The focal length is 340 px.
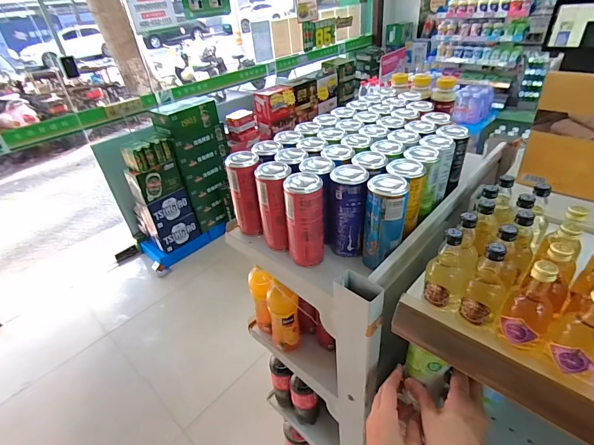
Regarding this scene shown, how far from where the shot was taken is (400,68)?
2270mm

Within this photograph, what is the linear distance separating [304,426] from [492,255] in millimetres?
786

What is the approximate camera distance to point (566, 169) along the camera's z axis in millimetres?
551

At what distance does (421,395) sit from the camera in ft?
1.44

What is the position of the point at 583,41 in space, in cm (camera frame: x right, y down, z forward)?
(147.5, -93.0, 172.7)

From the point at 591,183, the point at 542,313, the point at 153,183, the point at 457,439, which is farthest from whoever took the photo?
the point at 153,183

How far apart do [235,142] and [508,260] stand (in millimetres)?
2379

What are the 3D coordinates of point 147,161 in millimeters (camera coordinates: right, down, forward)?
(-925, -374, 2074)

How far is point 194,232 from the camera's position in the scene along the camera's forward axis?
7.916 feet

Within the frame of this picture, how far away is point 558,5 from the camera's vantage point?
1.75 m

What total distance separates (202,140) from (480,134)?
173.8 centimetres

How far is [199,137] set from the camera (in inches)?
87.79

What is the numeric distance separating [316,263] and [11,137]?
2284 millimetres

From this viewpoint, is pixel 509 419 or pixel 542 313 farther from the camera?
pixel 509 419

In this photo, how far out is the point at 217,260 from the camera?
1.94m

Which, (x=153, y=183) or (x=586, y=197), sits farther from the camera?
(x=153, y=183)

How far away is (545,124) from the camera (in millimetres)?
548

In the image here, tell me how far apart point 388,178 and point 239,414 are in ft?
4.47

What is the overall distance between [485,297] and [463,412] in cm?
14.9

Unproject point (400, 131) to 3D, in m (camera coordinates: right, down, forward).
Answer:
(0.187, -0.163, 0.604)

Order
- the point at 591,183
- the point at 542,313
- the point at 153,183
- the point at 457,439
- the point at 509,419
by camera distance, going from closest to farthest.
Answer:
the point at 542,313
the point at 457,439
the point at 509,419
the point at 591,183
the point at 153,183

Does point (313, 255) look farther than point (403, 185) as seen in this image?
Yes

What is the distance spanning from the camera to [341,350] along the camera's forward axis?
1.673 feet
